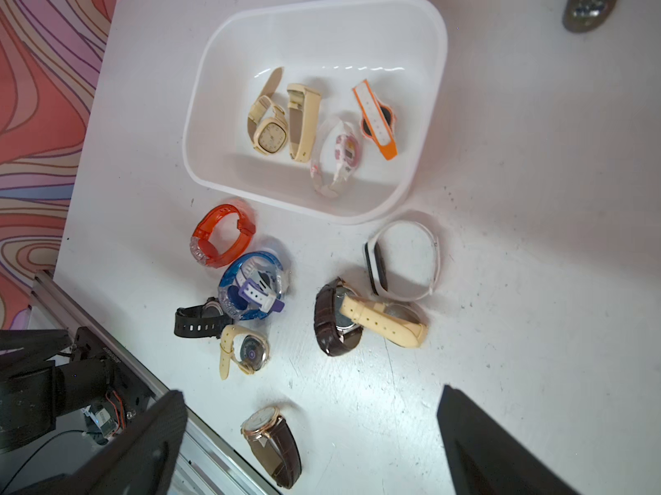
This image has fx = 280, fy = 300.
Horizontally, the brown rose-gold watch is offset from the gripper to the left.
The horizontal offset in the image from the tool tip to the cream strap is 1.3 inches to the right.
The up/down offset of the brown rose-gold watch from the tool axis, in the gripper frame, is 7.6 inches down.
